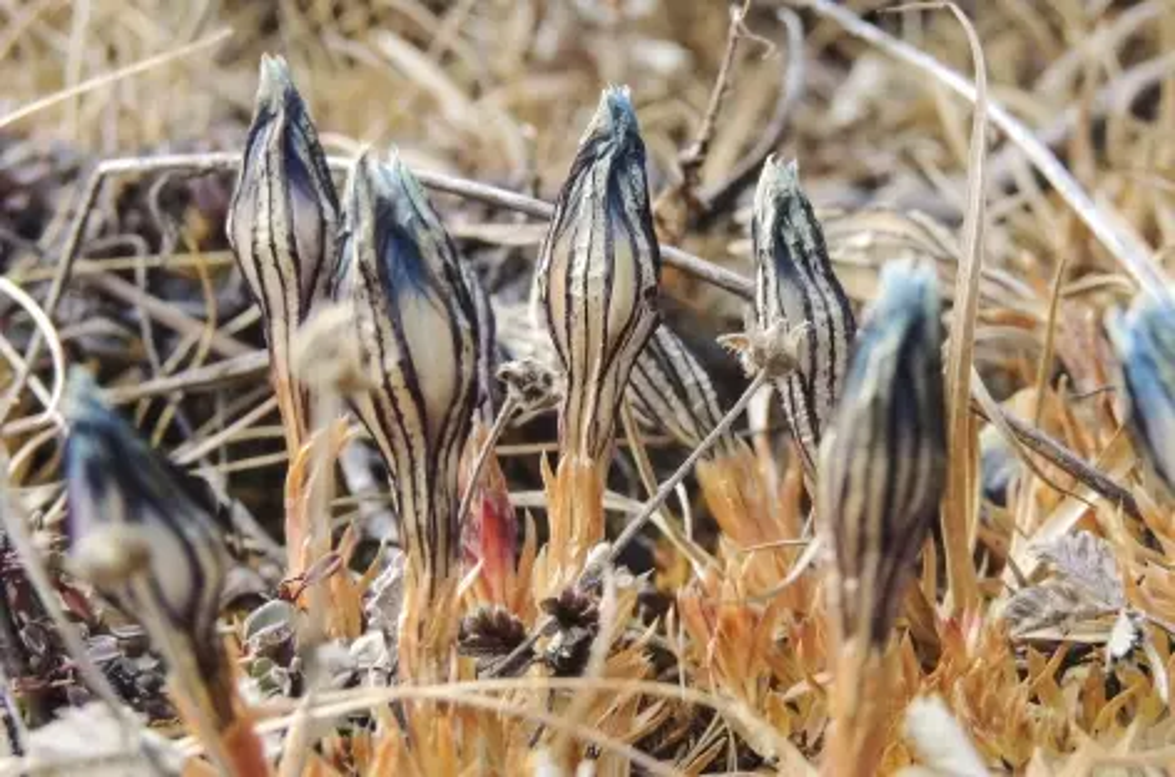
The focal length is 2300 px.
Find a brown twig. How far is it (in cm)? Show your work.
Location: (772, 125)
Edge pixels: (703, 222), (802, 23)
Size in pixels = √((802 − 703)² + (222 − 23)²) = 222 px
True size ≈ 1.6 cm
Distance = focal length × true size ÷ size in pixels = 2300 × 1.6 ÷ 222 = 16.6 cm
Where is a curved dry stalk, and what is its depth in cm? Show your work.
Location: (683, 471)
Edge pixels: (588, 576), (765, 372)
Size in pixels = √((765 − 588)² + (576 − 372)²) = 270 px
True size ≈ 1.3 cm
Distance = focal length × true size ÷ size in pixels = 2300 × 1.3 ÷ 270 = 11.1 cm
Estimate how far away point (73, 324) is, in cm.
16.1
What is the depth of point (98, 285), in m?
0.164
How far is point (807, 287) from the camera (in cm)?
11.0
